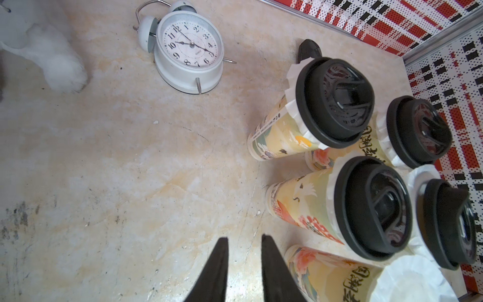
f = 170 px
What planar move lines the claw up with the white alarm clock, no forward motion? 3.8 inches to the left; 4.4 inches up
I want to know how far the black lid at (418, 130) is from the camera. 7.6 inches
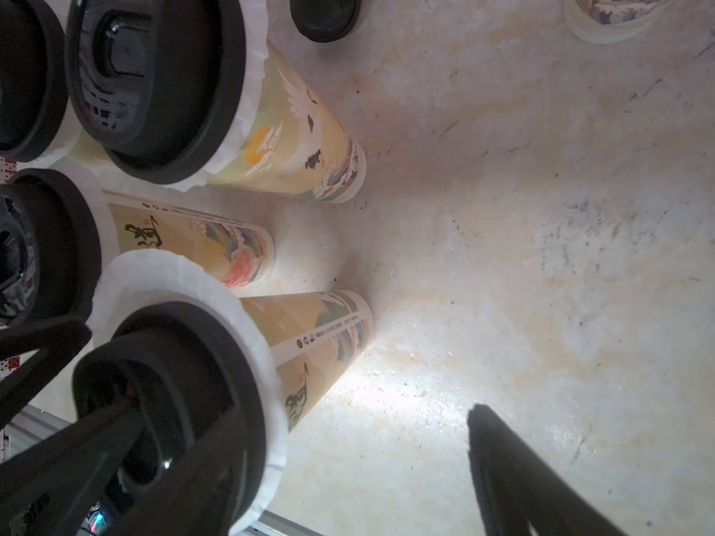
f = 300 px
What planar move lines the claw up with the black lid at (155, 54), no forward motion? 2.7 inches to the left; 4.0 inches up
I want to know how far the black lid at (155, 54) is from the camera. 4.0 inches
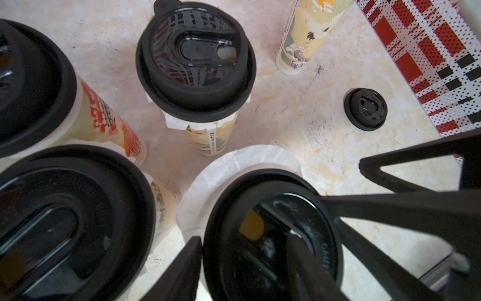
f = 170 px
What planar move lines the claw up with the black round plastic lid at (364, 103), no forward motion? 9.7 inches to the right; 0.4 inches up
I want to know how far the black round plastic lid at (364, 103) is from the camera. 13.4 inches
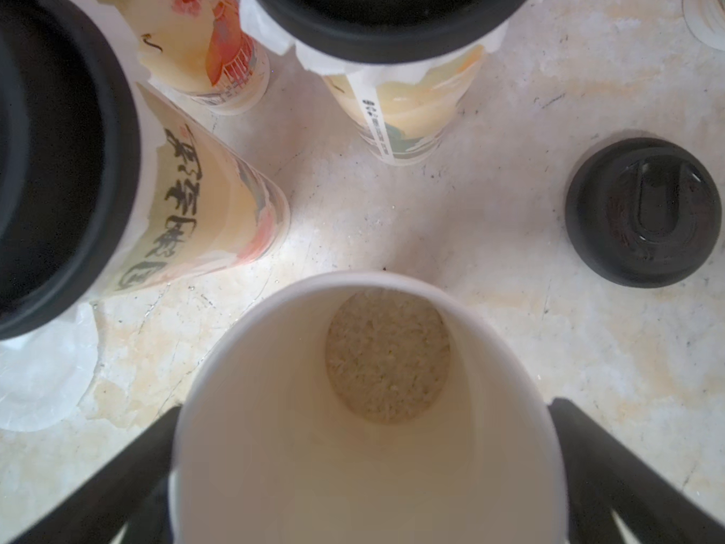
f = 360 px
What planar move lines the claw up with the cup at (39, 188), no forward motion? 2.9 inches to the left; 2.3 inches up
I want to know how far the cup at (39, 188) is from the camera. 3.1 inches
